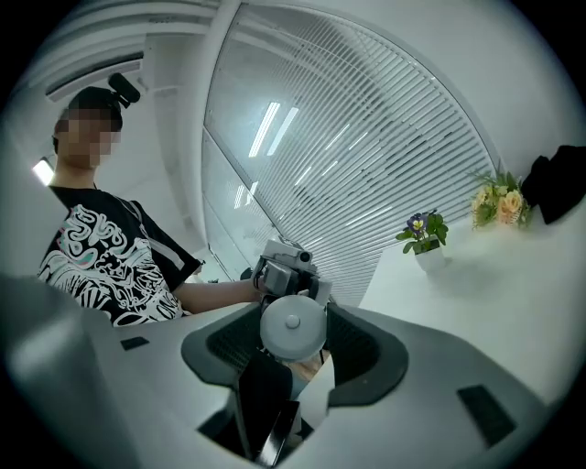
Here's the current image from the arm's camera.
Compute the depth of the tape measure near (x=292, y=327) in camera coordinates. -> ~0.095 meters
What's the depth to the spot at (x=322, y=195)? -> ~0.649 meters
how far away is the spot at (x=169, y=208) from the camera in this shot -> ~2.145 meters
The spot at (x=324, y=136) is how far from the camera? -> ~0.499 meters
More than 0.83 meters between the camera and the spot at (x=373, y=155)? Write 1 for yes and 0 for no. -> 0
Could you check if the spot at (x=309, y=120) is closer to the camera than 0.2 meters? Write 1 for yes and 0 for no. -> 0
